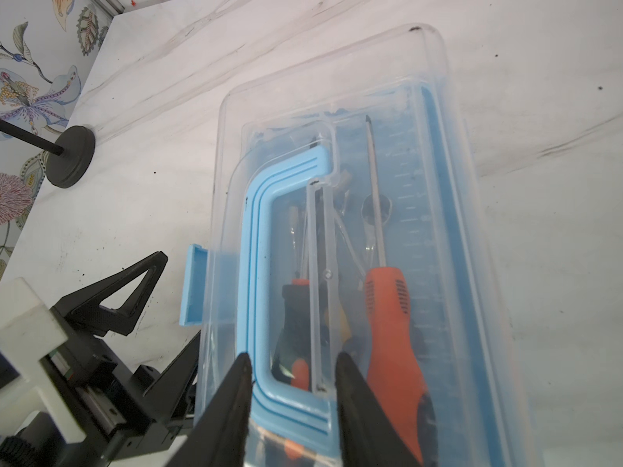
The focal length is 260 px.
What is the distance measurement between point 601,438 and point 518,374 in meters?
0.048

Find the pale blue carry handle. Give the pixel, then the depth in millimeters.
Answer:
(254, 250), 141 millimeters

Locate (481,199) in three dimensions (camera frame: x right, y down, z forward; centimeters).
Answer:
(13.9, -2.7, 22.6)

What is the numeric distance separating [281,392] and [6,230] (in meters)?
0.687

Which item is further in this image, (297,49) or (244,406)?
(297,49)

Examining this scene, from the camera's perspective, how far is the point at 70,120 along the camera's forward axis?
480mm

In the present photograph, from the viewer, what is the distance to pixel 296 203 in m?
0.143

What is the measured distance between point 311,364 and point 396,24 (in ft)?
1.100

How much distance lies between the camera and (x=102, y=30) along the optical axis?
1.797 feet

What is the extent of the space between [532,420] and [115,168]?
1.794 feet

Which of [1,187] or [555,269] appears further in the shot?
[1,187]

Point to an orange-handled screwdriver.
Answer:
(393, 323)

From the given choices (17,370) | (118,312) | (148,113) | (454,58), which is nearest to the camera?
(17,370)

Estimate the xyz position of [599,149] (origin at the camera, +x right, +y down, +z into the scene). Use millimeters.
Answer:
(213, -59, 210)

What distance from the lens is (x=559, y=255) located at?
203 mm

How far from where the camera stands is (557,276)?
0.201 m

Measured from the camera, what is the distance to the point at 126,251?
1.136ft

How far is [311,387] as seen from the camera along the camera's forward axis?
0.387 ft

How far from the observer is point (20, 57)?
43.8cm
